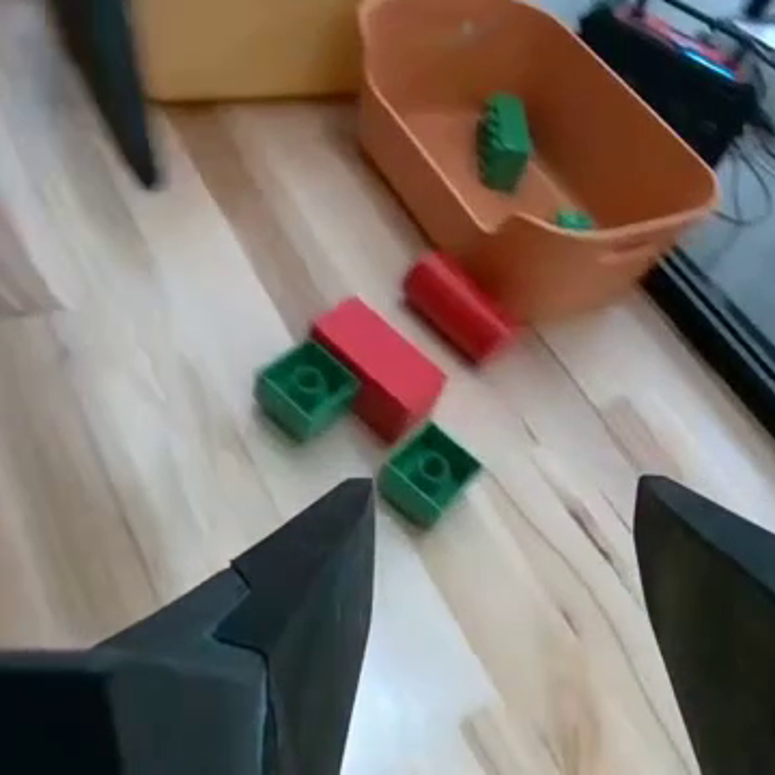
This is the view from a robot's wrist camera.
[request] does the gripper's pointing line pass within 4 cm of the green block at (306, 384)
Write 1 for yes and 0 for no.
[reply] 0
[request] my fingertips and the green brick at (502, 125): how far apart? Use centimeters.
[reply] around 37.9 cm
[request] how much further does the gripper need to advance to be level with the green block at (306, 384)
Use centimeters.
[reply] around 19.4 cm
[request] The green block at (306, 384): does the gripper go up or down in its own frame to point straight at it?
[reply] down
